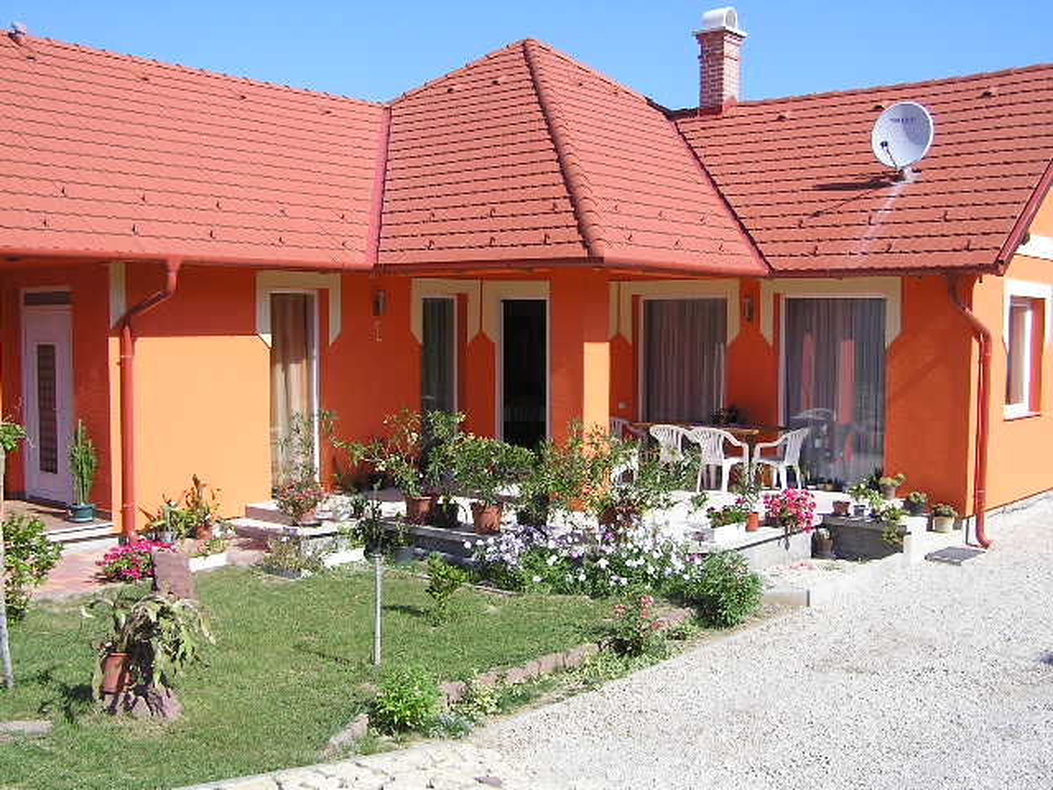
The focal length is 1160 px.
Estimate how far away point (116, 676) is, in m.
6.785
